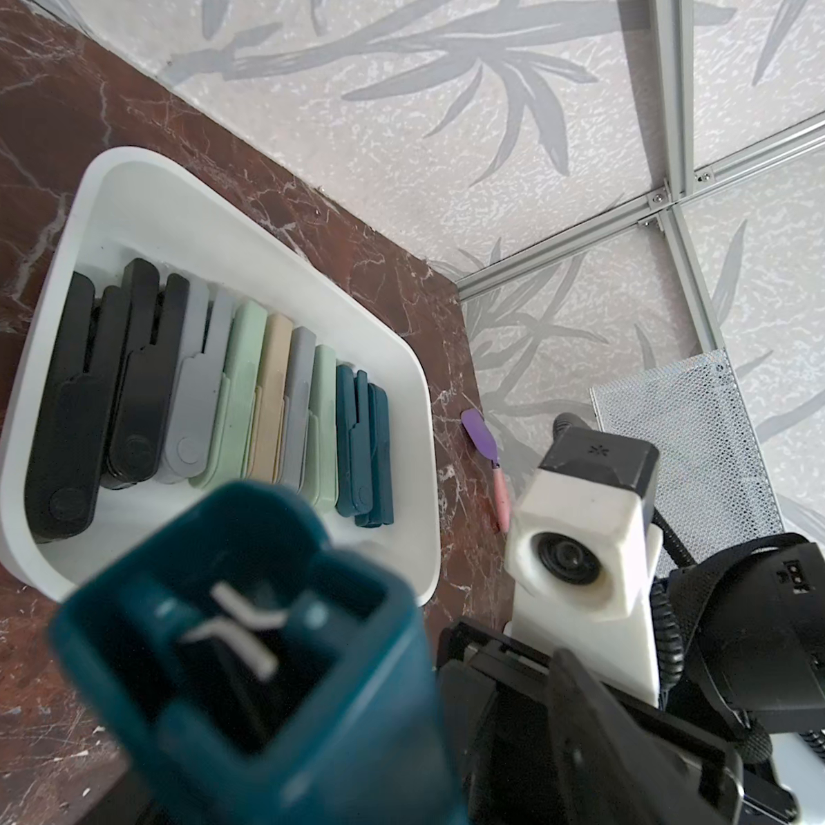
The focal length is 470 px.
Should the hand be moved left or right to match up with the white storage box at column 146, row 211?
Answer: left
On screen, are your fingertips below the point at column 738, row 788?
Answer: no
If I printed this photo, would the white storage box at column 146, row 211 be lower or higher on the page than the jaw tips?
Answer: higher
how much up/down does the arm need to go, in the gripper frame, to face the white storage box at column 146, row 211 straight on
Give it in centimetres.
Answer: 5.9 cm up
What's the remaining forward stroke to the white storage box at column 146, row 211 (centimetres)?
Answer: 26.6 cm
